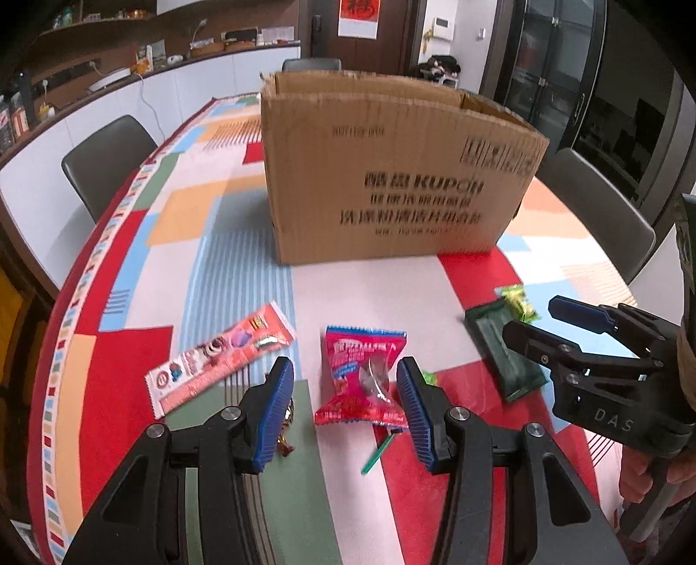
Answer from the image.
<question>Relative to the camera, is the thin green stick at (377, 454) nearer than pixel (463, 436)?</question>
<answer>no</answer>
<question>which of pixel (345, 248) and pixel (480, 161) does the camera see from farther away</question>
<answer>Pixel (345, 248), I'd say.</answer>
<question>Please determine whether pixel (122, 283) is closer to the camera than pixel (301, 136).</question>
<answer>no</answer>
<question>how far between pixel (435, 343) and the thin green stick at (377, 454)
Give it in cm.</question>
<answer>~9.7 cm</answer>
<question>what depth is pixel (435, 343) at
Give it in cm.</question>
<answer>That's 20.1 cm.</answer>
<question>i need the depth for pixel (484, 303)
Give it in cm.</question>
<answer>Somewhere near 21.4 cm.</answer>
<question>Please give distance of pixel (463, 436) from pixel (480, 161). Give it in cm.</question>
<answer>Approximately 19.0 cm.</answer>
<question>Can you measure pixel (484, 303) to pixel (345, 248)? Give it in cm.</question>
<answer>They're about 13.2 cm apart.</answer>
